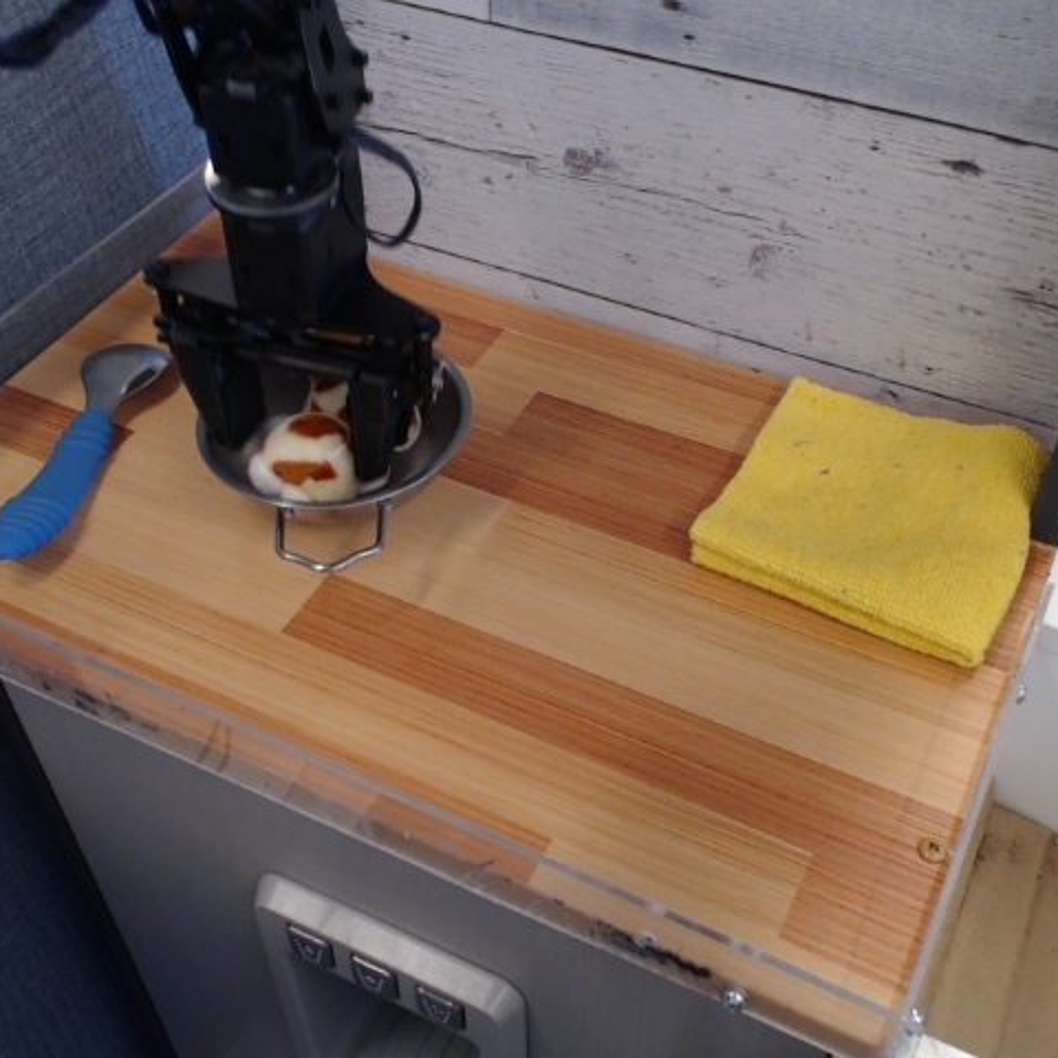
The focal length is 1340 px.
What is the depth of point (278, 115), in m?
0.380
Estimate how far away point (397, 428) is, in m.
0.479
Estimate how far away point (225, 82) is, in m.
0.377
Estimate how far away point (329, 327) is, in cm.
42.9
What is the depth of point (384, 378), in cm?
43.5
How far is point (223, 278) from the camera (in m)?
0.446
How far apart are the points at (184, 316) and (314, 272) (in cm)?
6.0
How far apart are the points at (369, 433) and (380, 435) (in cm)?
0.4
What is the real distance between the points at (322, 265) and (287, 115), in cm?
5.7
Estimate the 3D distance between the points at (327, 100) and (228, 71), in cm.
2.9
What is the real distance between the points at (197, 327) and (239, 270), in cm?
3.7
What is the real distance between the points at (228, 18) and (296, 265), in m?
0.089
